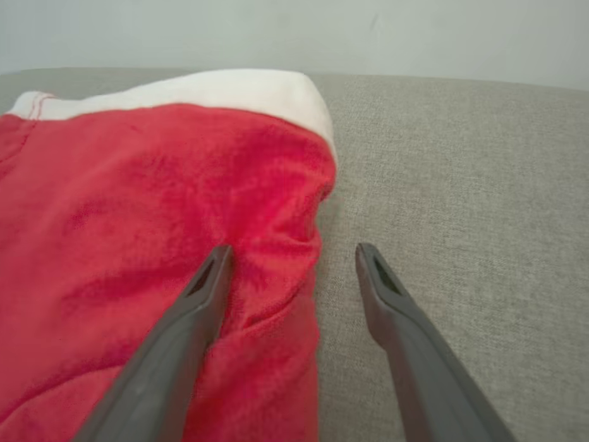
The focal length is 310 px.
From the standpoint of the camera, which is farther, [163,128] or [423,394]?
[163,128]

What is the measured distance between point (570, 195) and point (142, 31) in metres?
0.62

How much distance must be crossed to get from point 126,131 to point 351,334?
0.379 ft

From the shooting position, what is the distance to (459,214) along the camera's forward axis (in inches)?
5.59

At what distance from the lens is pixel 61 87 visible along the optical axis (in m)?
0.34

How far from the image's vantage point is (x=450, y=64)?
411 mm

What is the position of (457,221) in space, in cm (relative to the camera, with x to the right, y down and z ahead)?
(7.5, 0.0, 14.0)

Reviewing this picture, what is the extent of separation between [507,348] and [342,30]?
1.460 feet

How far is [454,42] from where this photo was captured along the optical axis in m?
0.39

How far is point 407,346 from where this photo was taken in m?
0.07

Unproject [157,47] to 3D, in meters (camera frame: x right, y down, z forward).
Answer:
(-0.231, -0.292, 0.543)

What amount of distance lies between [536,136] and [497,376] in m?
0.14

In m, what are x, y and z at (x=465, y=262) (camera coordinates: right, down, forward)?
(0.070, 0.017, 0.124)

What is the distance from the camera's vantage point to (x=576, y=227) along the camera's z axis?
126 millimetres

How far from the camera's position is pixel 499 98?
8.17 inches

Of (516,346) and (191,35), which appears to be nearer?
(516,346)

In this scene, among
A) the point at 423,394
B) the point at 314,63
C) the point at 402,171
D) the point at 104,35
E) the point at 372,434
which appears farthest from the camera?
the point at 104,35

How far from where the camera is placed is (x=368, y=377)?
0.337 ft

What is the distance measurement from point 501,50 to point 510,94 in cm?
23.7

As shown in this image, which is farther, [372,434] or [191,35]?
[191,35]

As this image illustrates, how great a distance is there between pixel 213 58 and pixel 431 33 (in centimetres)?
33.0

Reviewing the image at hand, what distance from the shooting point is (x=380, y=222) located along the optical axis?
5.87 inches

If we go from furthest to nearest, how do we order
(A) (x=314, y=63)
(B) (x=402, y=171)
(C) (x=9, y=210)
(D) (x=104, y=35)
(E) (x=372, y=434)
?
(D) (x=104, y=35)
(A) (x=314, y=63)
(B) (x=402, y=171)
(C) (x=9, y=210)
(E) (x=372, y=434)
